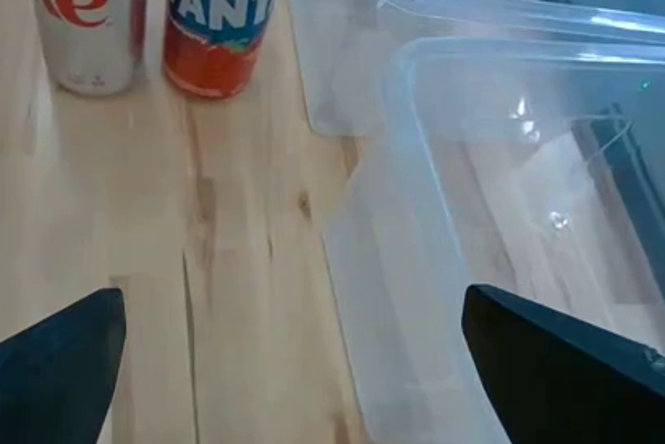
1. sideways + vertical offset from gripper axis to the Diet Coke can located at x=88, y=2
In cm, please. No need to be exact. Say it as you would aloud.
left ten centimetres, then up seven centimetres
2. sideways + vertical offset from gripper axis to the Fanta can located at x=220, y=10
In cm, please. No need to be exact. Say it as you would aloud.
left three centimetres, then up six centimetres
